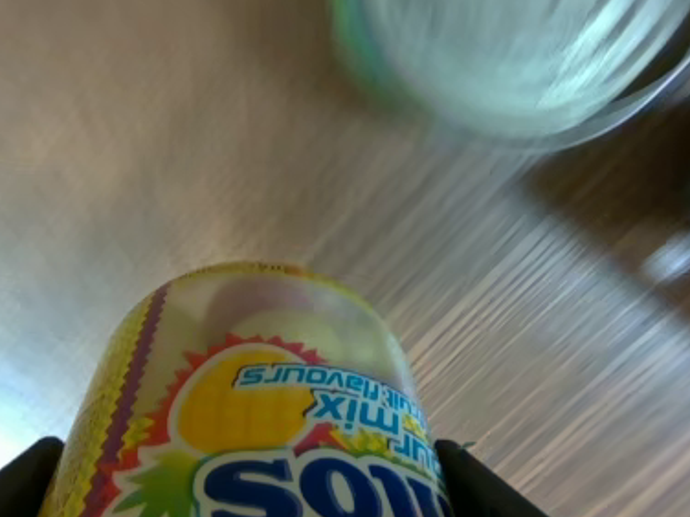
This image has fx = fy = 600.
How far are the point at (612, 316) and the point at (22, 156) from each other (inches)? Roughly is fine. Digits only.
6
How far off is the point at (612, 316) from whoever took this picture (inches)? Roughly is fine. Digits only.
7
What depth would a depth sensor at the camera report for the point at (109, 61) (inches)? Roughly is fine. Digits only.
5
